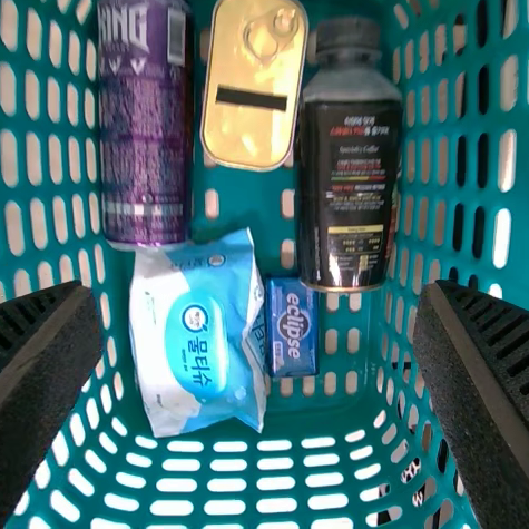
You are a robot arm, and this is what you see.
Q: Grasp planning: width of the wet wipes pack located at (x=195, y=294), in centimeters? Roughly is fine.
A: 9 cm
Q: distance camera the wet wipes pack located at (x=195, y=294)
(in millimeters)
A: 292 mm
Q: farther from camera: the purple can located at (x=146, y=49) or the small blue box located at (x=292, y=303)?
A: the small blue box
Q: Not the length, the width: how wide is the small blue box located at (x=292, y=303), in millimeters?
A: 37 mm
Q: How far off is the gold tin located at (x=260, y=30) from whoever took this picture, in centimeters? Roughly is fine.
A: 26 cm
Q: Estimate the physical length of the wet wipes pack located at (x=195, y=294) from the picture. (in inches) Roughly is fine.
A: 5 in
